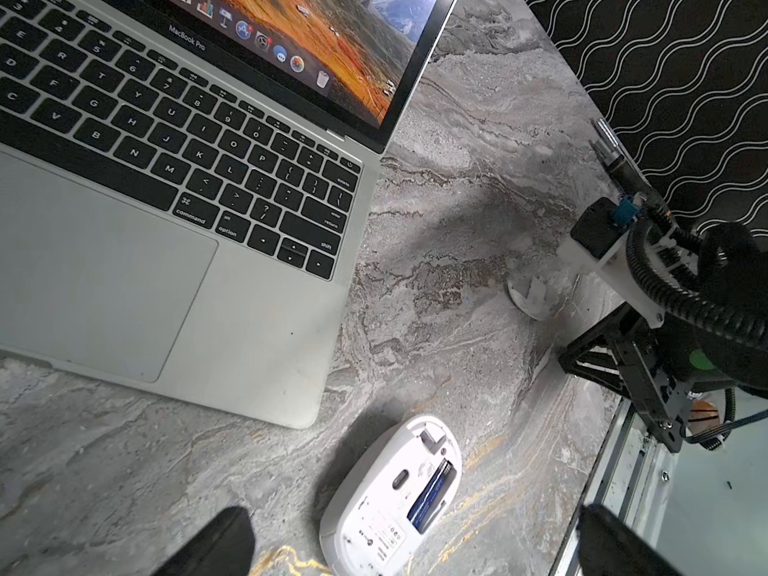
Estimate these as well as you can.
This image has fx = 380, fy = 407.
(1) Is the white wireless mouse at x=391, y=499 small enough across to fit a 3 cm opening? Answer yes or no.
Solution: no
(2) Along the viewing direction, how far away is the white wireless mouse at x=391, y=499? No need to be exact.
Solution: 8 in, roughly.
